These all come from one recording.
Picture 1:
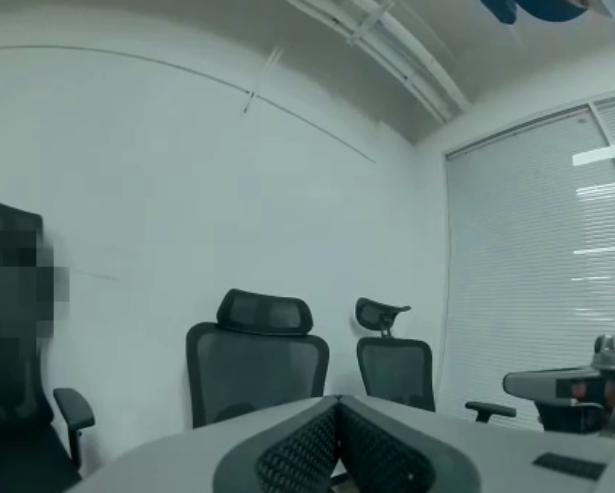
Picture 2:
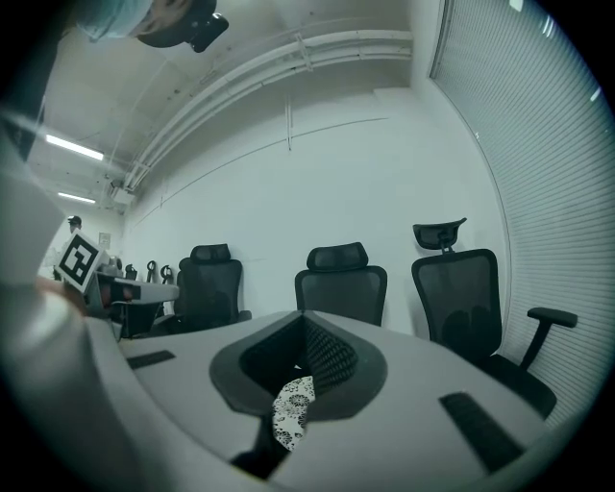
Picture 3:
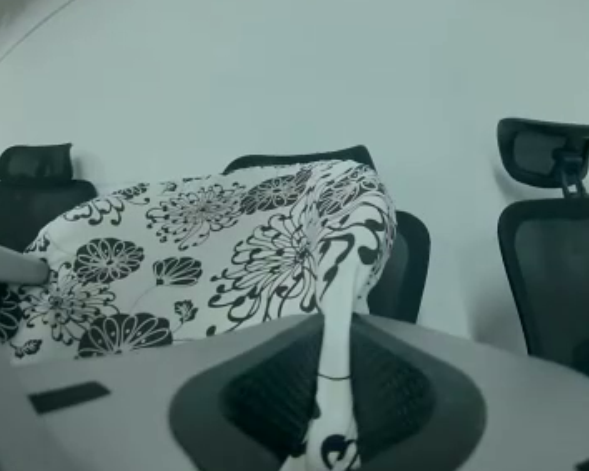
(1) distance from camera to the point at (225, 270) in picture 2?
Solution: Around 109 centimeters.
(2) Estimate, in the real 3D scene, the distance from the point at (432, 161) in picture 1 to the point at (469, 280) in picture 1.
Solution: About 99 centimeters apart.
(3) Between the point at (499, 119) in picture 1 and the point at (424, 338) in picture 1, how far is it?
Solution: Just about 159 centimeters.
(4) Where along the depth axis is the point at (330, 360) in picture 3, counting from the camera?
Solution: Estimated at 10 centimeters.
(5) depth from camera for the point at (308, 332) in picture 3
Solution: Maybe 9 centimeters.
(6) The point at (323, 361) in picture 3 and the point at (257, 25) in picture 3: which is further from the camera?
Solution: The point at (257, 25) in picture 3 is deeper.
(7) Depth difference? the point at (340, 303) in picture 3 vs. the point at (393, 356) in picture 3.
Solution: Estimated 3 centimeters.
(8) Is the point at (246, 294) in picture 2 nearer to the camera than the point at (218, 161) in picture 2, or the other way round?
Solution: The point at (246, 294) in picture 2, I think.
